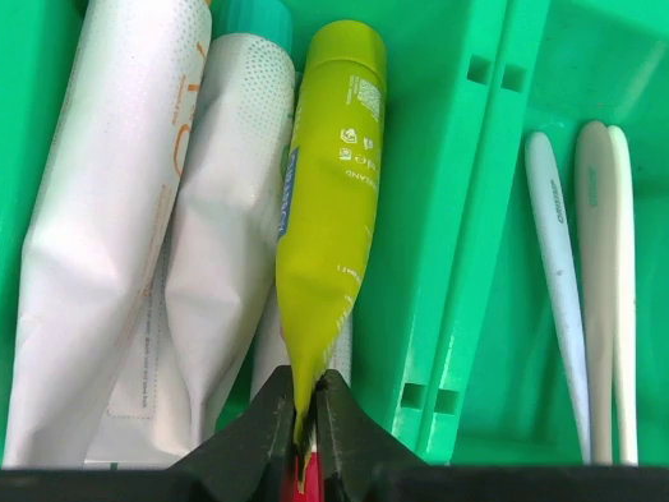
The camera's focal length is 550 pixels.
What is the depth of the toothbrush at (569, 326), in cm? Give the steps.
Actual size: about 12.6 cm
Edge pixels: (535, 132), (590, 445)
Apparent size = sqrt((590 - 535)^2 + (445 - 132)^2) = 318 px
Distance from the camera = focal length * actual size / apparent size = 550 * 12.6 / 318 = 21.8 cm
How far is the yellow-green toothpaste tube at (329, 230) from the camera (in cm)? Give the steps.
Actual size: about 2.5 cm
Edge pixels: (281, 224), (372, 237)
Apparent size = sqrt((372 - 281)^2 + (237 - 224)^2) = 92 px
Distance from the camera = focal length * actual size / apparent size = 550 * 2.5 / 92 = 14.9 cm
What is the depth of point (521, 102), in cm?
14.6
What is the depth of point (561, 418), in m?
0.246
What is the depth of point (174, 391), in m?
0.164
